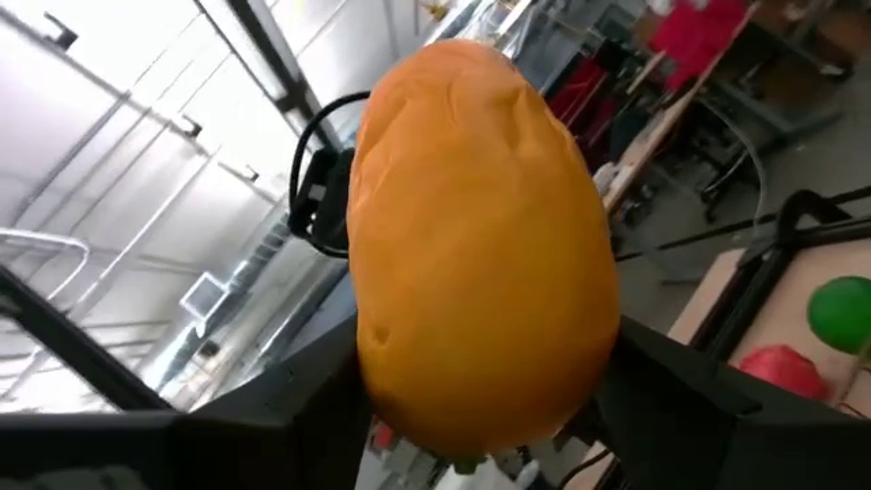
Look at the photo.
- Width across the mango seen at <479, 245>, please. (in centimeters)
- 4.8 cm
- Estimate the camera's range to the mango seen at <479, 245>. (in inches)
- 2.9 in
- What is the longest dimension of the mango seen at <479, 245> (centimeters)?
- 8.3 cm
